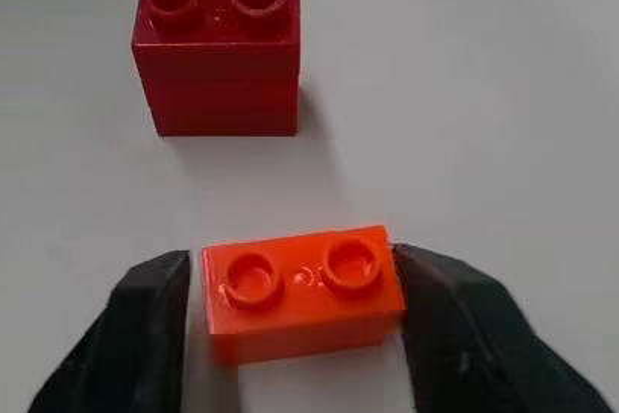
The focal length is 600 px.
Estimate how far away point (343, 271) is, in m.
0.098
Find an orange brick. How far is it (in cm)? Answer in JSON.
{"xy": [302, 287], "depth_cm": 9.6}
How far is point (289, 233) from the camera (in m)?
0.121
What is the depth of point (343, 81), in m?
0.139
